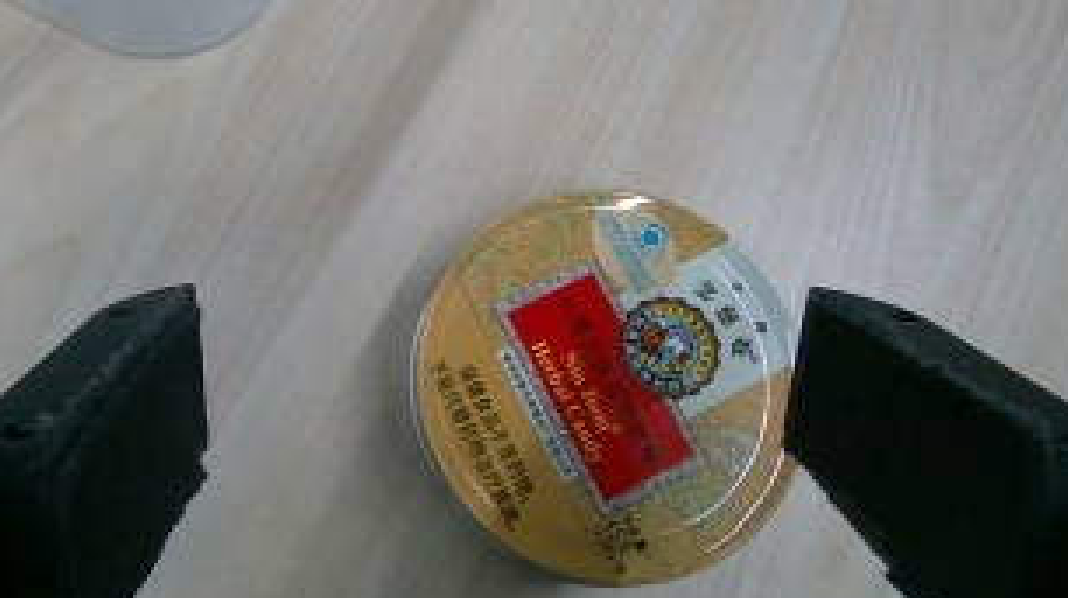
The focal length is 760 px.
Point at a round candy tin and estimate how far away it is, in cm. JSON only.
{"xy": [604, 337], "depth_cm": 13.7}
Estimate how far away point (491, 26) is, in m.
0.181
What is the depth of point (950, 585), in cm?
7.2
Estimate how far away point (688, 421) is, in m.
0.133
